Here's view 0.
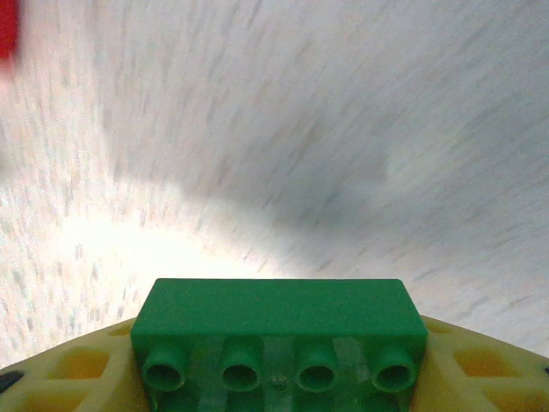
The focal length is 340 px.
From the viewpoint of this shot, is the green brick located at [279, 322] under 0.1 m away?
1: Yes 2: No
1
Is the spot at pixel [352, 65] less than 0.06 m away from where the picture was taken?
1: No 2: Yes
1
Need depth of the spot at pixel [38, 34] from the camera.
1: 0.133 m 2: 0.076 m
1
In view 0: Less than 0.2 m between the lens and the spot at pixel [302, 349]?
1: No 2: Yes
2
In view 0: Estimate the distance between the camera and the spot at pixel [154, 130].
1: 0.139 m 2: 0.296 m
1
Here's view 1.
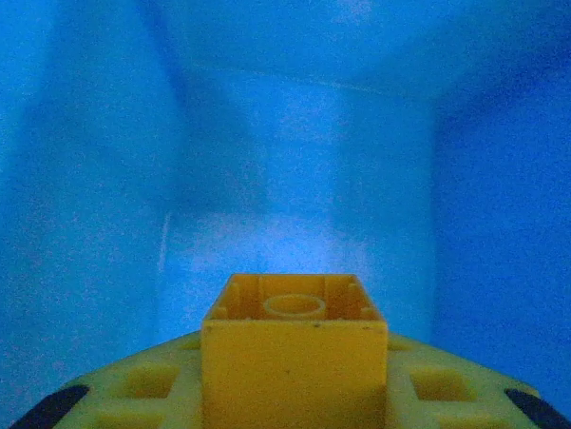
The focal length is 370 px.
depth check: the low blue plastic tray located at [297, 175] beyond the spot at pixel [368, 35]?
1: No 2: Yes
2
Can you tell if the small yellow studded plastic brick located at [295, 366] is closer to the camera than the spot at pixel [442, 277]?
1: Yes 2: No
1
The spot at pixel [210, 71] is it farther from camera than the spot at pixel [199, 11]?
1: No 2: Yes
2
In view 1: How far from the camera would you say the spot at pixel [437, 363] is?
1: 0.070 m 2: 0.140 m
1
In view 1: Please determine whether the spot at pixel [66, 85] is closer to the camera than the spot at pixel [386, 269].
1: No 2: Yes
2
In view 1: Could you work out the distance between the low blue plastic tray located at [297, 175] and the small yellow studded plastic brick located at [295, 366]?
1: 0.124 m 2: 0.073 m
1
